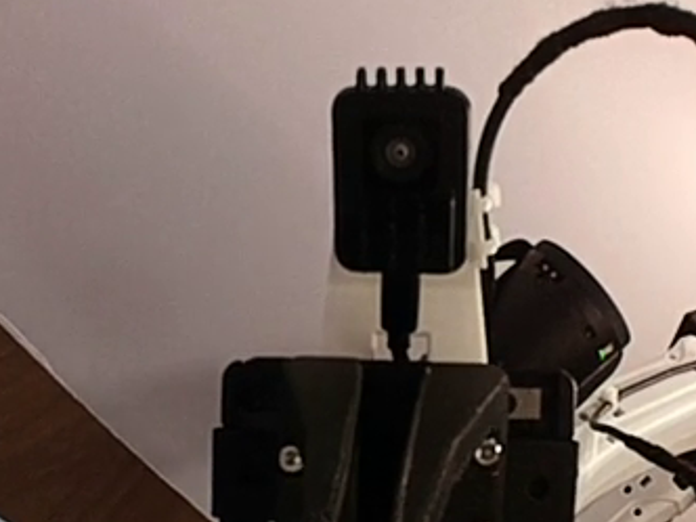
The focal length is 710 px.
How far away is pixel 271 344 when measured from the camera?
68.9cm

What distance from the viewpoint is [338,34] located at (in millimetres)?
671

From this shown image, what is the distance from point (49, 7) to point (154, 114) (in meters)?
0.17

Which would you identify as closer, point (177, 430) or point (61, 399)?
point (61, 399)

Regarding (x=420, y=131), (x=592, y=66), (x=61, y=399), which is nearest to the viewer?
(x=420, y=131)

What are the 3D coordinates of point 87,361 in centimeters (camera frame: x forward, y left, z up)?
(68.7, 26.9, -10.0)

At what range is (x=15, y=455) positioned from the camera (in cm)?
48.7

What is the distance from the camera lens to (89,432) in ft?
1.97

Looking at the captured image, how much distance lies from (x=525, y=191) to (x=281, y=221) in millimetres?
239

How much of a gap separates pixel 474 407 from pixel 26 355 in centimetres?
58.5

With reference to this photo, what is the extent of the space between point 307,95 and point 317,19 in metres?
0.08

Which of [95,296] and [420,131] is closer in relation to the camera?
[420,131]

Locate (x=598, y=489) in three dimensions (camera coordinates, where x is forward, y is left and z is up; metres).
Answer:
(0.350, -0.136, -0.121)

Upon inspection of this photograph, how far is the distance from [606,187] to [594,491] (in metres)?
0.41

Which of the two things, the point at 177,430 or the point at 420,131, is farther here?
the point at 177,430

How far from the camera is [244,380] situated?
0.632 feet

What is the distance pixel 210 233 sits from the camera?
68.2 cm

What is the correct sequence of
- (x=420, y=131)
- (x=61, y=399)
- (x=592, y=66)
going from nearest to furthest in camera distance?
(x=420, y=131), (x=61, y=399), (x=592, y=66)

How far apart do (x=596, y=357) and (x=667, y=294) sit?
0.48 meters

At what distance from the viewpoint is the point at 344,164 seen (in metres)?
0.18

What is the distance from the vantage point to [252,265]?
683mm

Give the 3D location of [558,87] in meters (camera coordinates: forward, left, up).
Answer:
(0.670, -0.208, 0.176)

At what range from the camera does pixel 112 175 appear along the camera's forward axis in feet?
2.23
